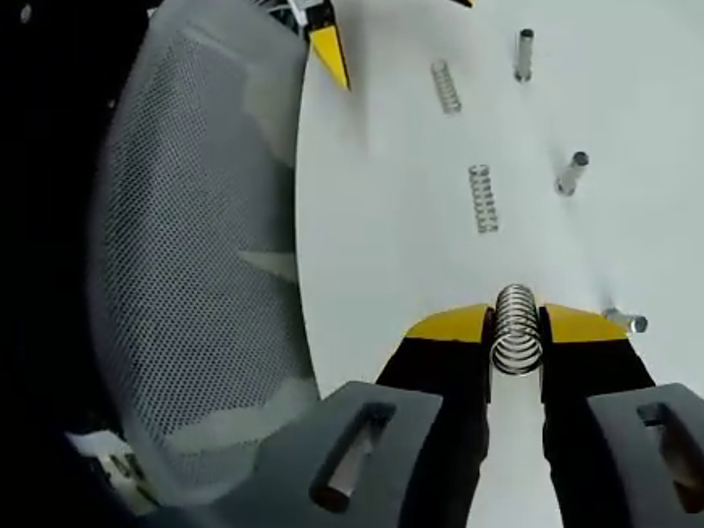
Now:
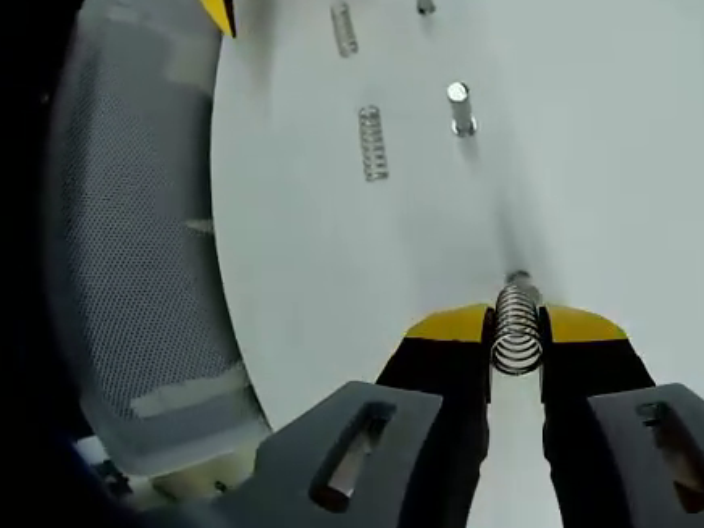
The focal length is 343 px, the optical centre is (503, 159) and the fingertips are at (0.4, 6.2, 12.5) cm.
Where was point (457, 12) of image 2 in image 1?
[548, 77]
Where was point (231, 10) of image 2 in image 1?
[343, 58]
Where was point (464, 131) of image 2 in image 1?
[567, 192]
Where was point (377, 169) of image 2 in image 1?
[489, 222]
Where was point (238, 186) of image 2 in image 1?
[329, 224]
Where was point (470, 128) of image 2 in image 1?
[573, 189]
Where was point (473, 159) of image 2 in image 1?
[571, 215]
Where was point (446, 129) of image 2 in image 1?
[549, 188]
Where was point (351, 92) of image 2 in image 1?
[457, 148]
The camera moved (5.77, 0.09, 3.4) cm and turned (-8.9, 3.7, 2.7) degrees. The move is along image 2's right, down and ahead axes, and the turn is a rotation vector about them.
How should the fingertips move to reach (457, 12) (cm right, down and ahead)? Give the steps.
Match in image 1: (548, 77)
Lens distortion: too large to triangulate
Depth ≈ 26.0 cm
Right of the camera ≈ -3.7 cm
Down from the camera ≈ -12.1 cm
From the fingertips = (right, down, depth) − fingertips = (-3.7, -12.1, 26.0) − (0.4, 6.2, 12.5) = (-4.1, -18.3, 13.5) cm
Between the fingers? no
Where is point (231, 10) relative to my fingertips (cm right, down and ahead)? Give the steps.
Match in image 1: (343, 58)
Lens distortion: too large to triangulate
Depth ≈ 17.1 cm
Right of the camera ≈ -19.5 cm
Down from the camera ≈ -10.8 cm
From the fingertips = (right, down, depth) − fingertips = (-19.5, -10.8, 17.1) − (0.4, 6.2, 12.5) = (-19.9, -17.0, 4.6) cm
Between the fingers? no
